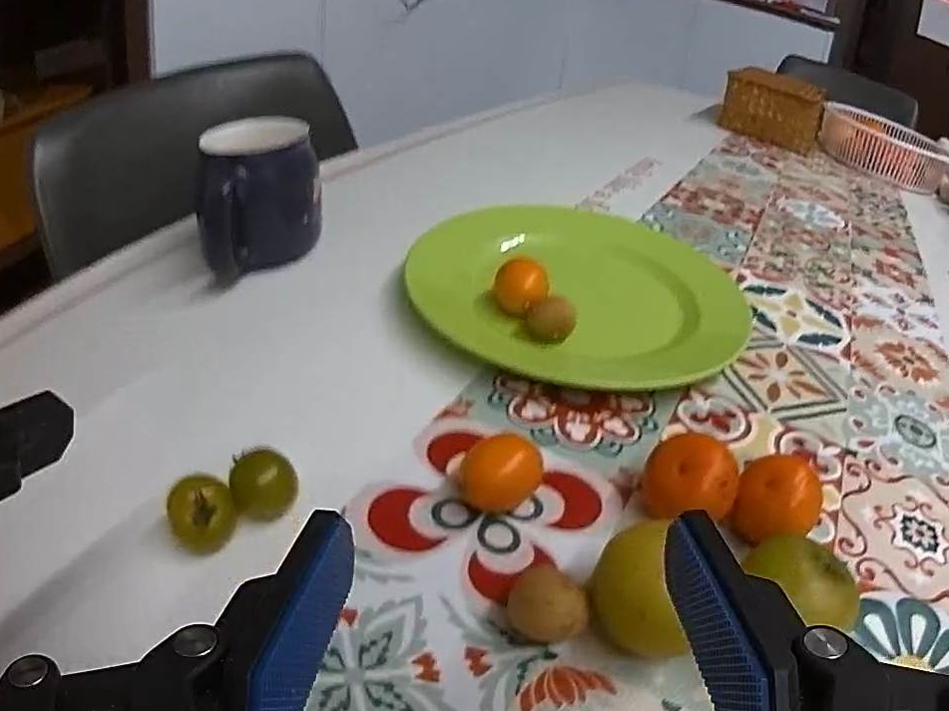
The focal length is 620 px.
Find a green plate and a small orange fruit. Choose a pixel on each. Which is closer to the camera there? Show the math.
Green plate: pixel (663, 318), depth ≈ 38.3 cm
Small orange fruit: pixel (691, 471), depth ≈ 23.6 cm
Depths: 23.6 < 38.3
Closer: small orange fruit
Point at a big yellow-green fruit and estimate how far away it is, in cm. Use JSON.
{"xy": [636, 615], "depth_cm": 18.1}
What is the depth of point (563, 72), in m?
2.018
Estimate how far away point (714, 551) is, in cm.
9.8
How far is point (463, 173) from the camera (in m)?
0.581
